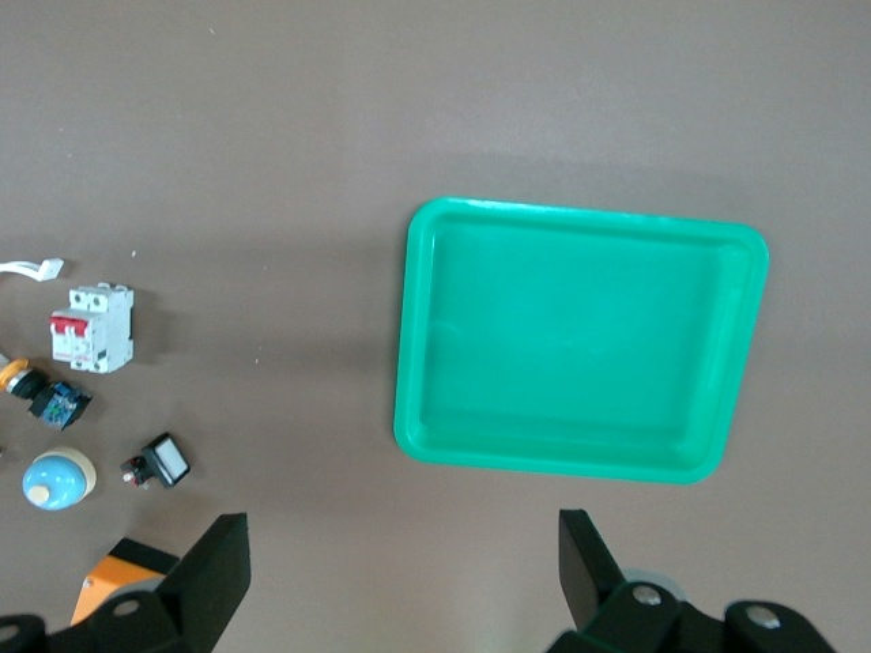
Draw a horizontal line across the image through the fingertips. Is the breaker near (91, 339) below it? no
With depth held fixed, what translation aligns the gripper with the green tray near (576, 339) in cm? right: 15.2 cm, then up: 0.6 cm
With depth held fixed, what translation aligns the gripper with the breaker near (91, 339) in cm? left: 29.9 cm, then up: 1.4 cm
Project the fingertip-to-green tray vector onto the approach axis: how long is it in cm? 36.7 cm
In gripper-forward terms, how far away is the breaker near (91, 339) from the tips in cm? 31.4 cm
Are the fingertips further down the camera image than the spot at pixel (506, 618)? no
